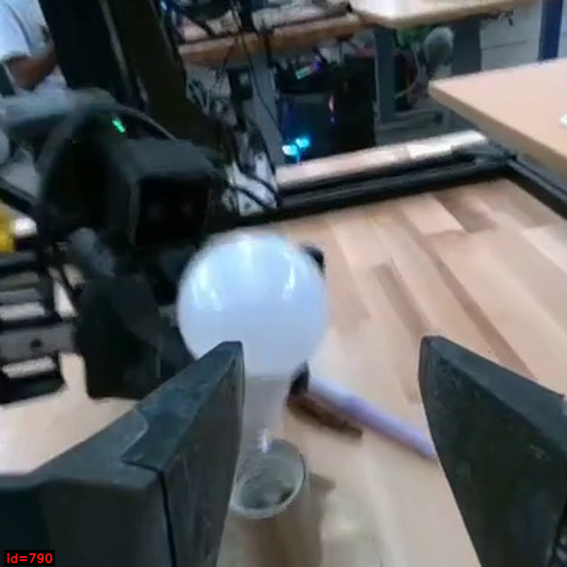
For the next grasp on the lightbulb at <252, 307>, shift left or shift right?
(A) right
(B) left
B

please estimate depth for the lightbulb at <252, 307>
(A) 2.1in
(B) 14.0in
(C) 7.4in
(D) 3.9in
C

